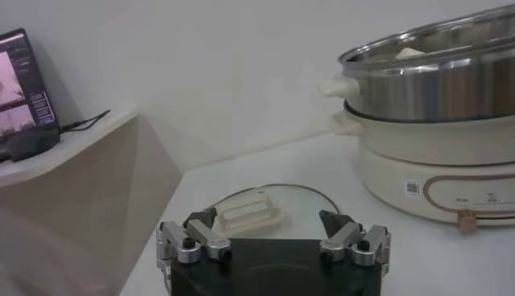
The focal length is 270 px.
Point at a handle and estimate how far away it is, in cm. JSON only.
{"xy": [342, 88], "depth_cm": 35.6}
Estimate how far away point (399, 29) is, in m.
0.60
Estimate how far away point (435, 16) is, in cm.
58.6
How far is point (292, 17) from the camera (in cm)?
60.7
